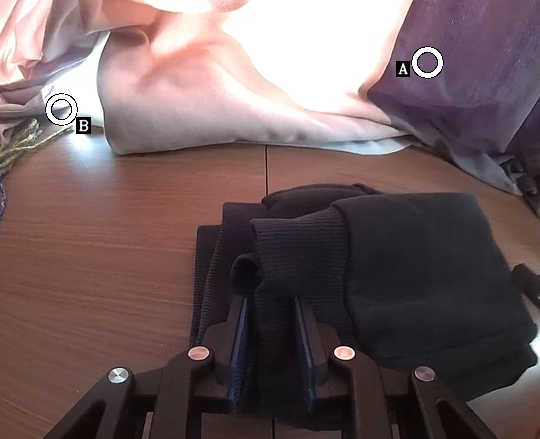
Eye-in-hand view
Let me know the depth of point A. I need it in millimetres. 236 mm
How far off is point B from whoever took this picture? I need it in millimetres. 252 mm
